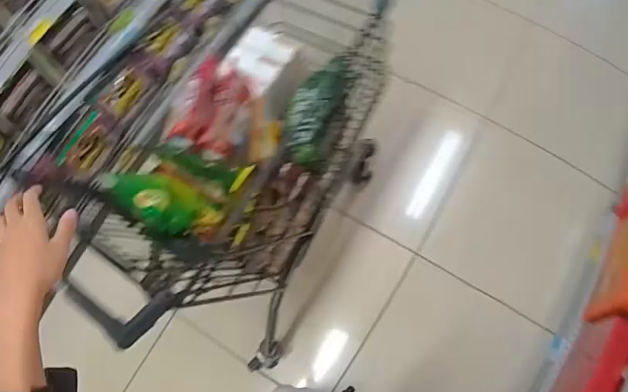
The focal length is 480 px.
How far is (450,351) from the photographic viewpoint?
162.8cm

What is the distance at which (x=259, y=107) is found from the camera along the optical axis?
44.77 inches

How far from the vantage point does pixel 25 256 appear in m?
0.394

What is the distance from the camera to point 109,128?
5.042ft

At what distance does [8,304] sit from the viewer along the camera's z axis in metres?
0.364

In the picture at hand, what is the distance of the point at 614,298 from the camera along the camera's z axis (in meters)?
1.102

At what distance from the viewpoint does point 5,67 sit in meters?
1.150

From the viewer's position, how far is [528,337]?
1528mm

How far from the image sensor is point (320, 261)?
153.9 centimetres

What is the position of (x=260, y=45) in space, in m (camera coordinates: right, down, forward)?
(-0.136, -0.400, 1.216)

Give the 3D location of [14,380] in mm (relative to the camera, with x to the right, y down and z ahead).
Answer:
(-265, 162, 341)
